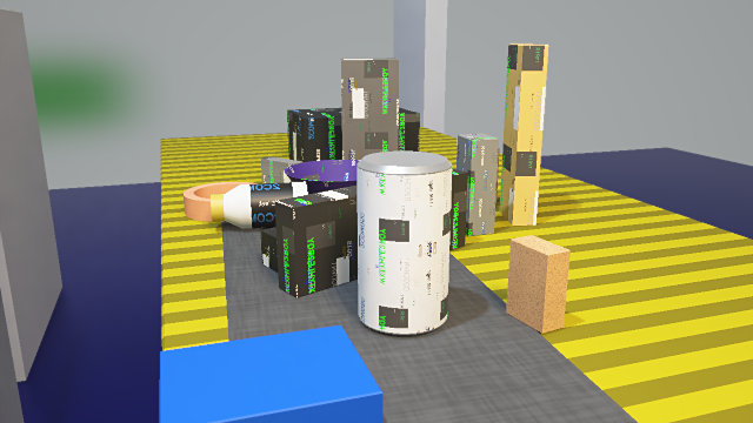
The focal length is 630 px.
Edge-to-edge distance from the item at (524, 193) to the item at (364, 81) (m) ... 0.193
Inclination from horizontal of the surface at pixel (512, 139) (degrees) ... 90
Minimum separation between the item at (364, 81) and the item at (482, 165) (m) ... 0.221
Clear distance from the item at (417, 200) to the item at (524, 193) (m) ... 0.242
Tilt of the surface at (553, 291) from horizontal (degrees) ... 90
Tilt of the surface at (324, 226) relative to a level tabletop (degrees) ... 90
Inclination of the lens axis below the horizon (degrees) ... 16
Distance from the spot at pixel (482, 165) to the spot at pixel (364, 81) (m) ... 0.282
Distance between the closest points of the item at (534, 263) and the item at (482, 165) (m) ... 0.184
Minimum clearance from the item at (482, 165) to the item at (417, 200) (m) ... 0.184
